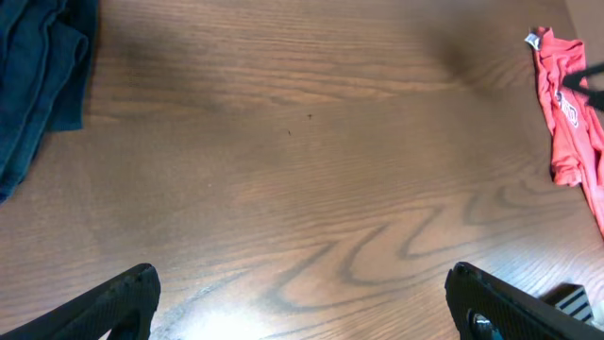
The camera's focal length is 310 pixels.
1. how to center the jaws on the navy cloth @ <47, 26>? left or right, up or down, how much
Report lengths in centimeters.
20.5cm to the left and 6.8cm up
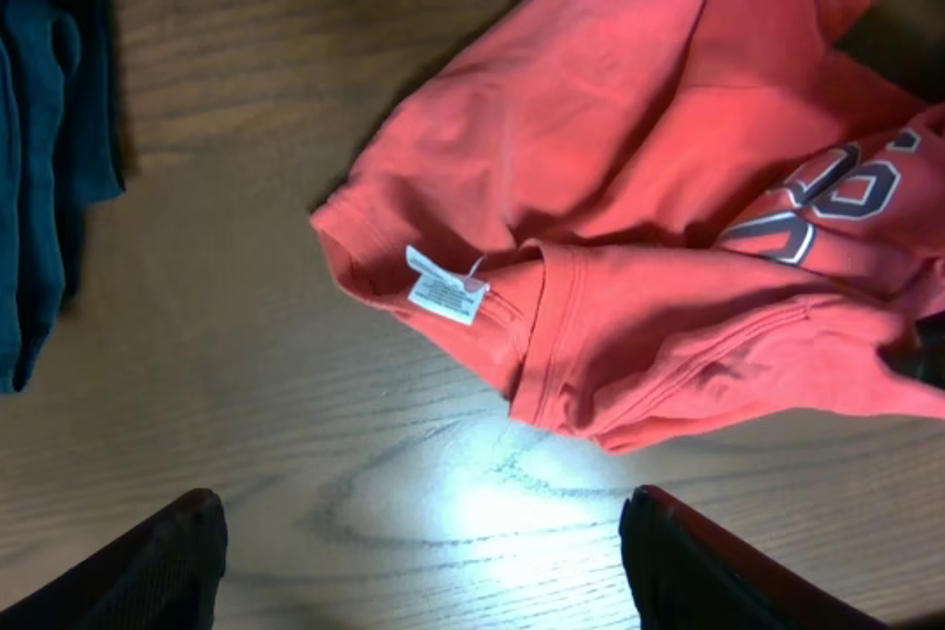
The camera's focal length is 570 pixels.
2. how to center the jaws on the navy cloth @ <14, 60>? left or right, up or down, how much
Report lengths in centimeters.
17.4cm to the left and 6.5cm up
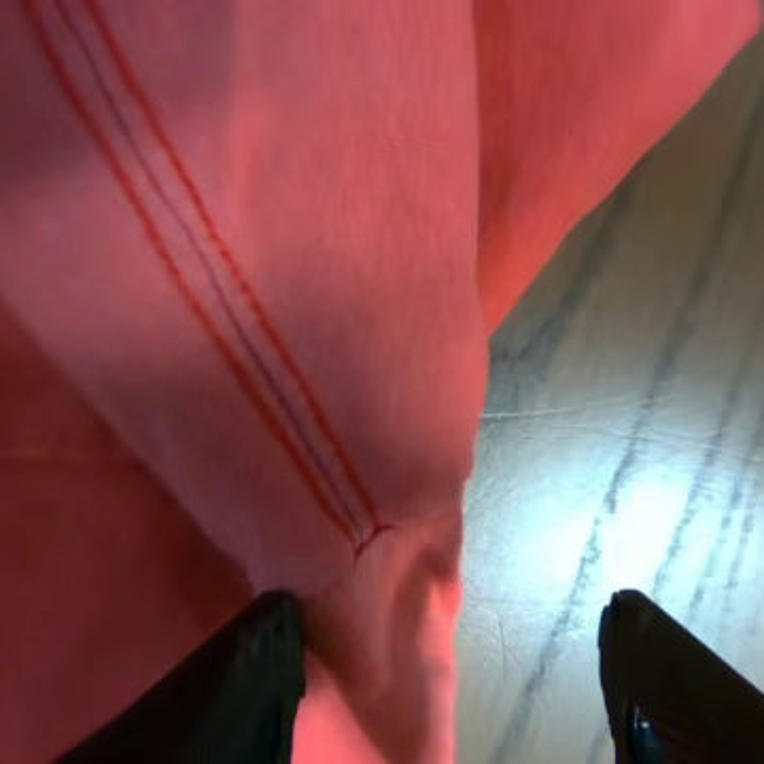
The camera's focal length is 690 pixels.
3. how to center the jaws on the coral fabric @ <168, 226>? left or right, up or down, how much
Report lengths in centimeters.
3.5cm to the left and 5.2cm up
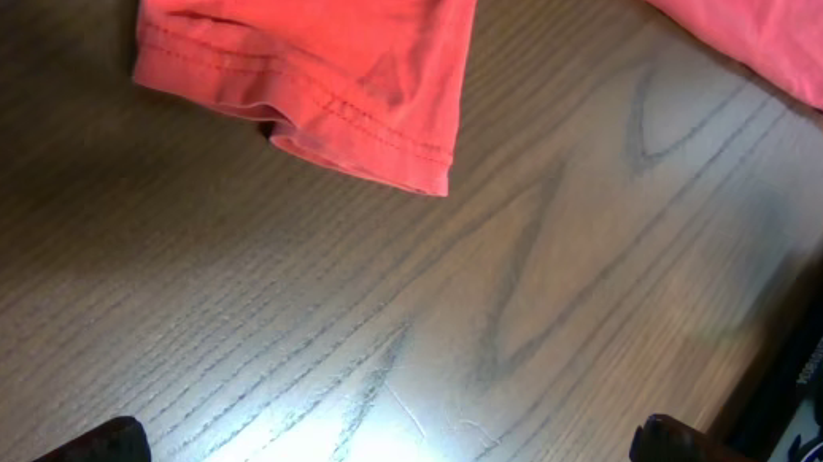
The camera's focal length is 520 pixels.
4. how to center the jaws on the coral fabric @ <323, 54>? left or right, up or down, how much
Report lengths in centimeters.
2.5cm to the left and 5.7cm up
